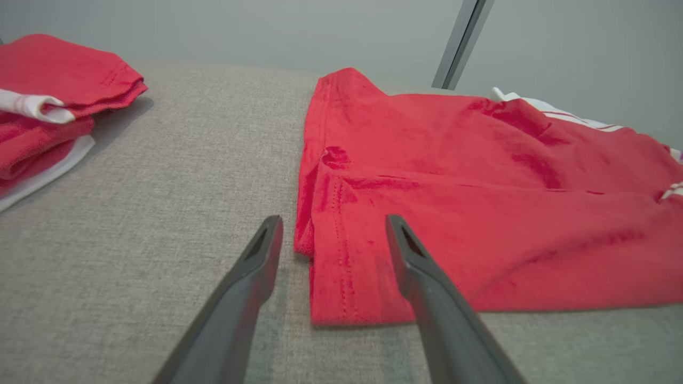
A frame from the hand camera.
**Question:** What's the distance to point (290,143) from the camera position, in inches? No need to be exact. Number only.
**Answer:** 8

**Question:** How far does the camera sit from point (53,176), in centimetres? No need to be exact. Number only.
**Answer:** 15

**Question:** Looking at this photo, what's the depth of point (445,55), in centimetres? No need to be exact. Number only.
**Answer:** 58

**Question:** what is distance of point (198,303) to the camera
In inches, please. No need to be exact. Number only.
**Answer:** 4

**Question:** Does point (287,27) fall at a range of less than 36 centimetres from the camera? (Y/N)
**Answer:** N

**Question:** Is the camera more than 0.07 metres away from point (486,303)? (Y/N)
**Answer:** Y

